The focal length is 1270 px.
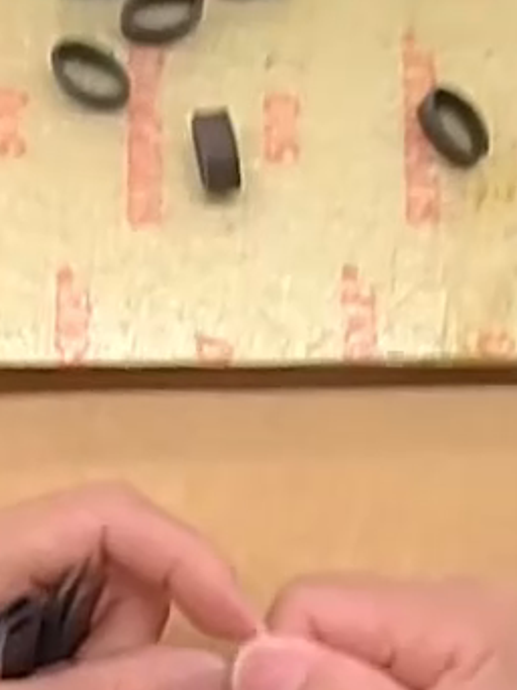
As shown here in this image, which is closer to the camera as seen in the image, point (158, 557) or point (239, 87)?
point (158, 557)

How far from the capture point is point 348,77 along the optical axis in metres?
0.341

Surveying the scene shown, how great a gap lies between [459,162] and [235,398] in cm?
8.7

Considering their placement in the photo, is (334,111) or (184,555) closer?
(184,555)

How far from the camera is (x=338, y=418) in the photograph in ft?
1.137

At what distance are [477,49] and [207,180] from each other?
0.280 ft

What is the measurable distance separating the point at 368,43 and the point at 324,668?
0.169m

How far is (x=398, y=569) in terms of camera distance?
0.346 m

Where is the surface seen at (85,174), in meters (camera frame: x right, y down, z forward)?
(-0.045, -0.044, 0.330)

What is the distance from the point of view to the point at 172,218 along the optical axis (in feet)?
1.083

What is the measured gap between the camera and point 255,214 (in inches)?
13.11

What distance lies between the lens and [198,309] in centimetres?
32.7

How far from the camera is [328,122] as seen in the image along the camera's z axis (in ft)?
1.112

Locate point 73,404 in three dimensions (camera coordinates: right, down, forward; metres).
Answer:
(-0.049, 0.016, 0.338)

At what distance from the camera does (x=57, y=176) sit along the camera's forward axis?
0.329 metres

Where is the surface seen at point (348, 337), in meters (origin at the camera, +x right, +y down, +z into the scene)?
(0.023, -0.002, 0.330)

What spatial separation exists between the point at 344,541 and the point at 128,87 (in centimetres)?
13.4

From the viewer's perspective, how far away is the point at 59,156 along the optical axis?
33.0 centimetres

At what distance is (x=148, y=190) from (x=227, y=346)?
46 millimetres

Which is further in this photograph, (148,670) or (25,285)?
(25,285)

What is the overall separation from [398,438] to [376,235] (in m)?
0.056
